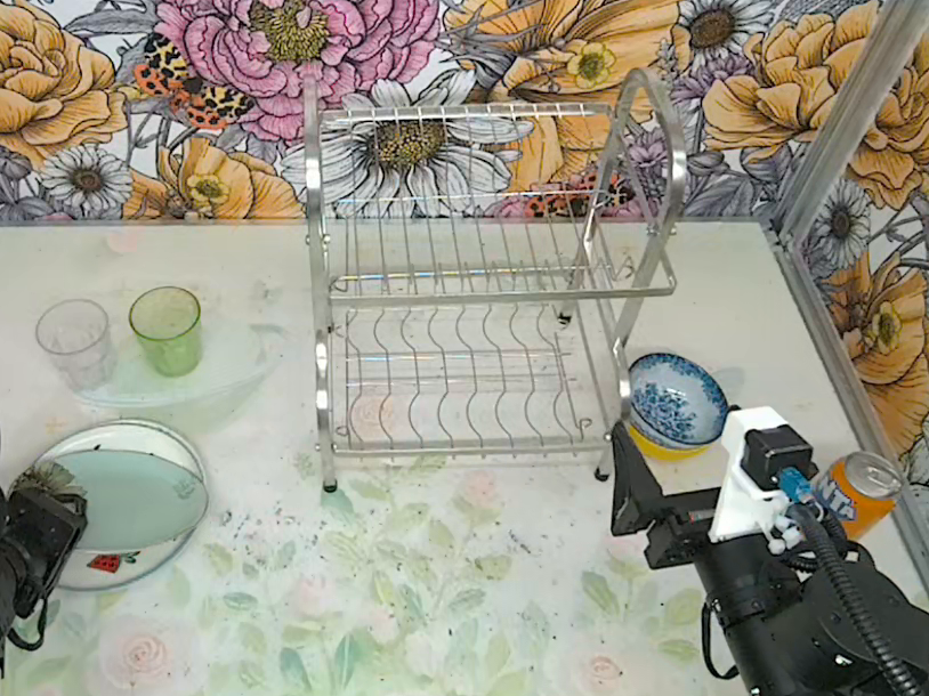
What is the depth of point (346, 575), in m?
0.912
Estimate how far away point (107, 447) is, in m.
0.986
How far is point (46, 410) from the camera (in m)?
1.036
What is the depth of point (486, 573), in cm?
91.5
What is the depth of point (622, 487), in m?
0.645
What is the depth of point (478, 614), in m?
0.885
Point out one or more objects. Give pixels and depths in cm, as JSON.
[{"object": "blue white porcelain bowl", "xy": [672, 399], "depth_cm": 100.6}]
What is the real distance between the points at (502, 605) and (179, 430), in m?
0.406
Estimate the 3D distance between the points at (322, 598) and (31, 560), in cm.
30.9
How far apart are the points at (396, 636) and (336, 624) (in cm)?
6.2
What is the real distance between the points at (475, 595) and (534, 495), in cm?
14.4
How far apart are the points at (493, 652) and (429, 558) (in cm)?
11.3
